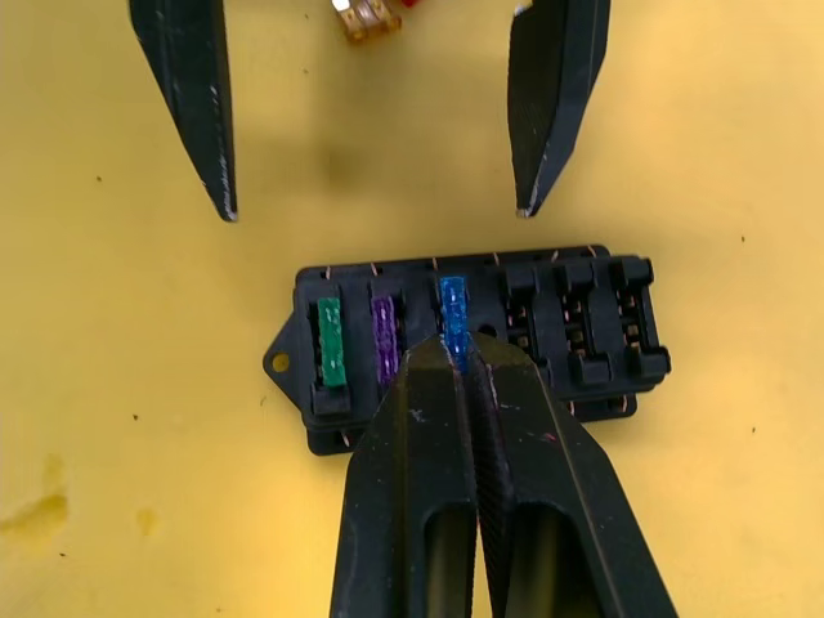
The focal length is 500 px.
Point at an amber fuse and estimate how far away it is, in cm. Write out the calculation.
Location: (367, 17)
Edges: (341, 20), (399, 20)
Size in the image = 399 − 341 = 58 px
Physical size ≈ 1.8 cm
Distance = focal length × physical size / size in the image = 500 × 1.8 / 58 = 15.5 cm
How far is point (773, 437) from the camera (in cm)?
15.6
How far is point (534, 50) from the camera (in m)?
0.114
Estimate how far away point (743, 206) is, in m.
0.170
